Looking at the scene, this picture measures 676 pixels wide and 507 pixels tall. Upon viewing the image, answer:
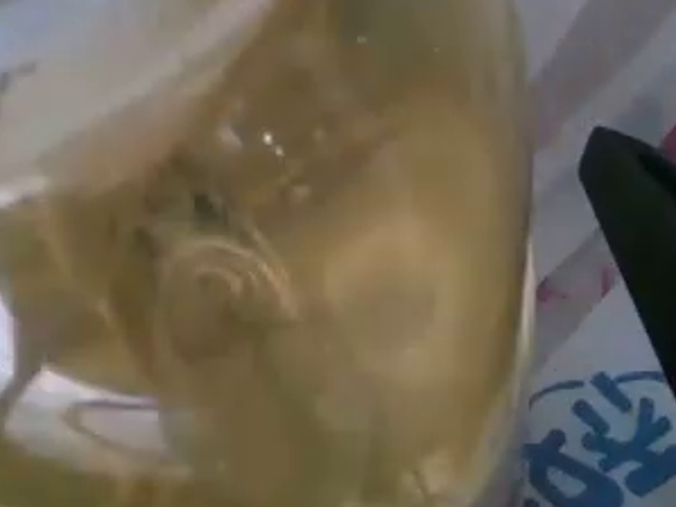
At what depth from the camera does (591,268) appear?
0.185 m

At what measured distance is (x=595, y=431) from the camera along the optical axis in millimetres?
171

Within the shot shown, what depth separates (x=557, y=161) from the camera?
0.638 feet

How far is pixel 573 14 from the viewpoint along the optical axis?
0.625 ft

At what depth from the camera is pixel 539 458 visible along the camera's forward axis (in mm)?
171

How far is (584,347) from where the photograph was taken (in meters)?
0.179

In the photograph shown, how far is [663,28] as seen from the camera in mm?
200

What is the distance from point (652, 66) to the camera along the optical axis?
0.199 meters

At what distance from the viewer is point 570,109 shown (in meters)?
0.197
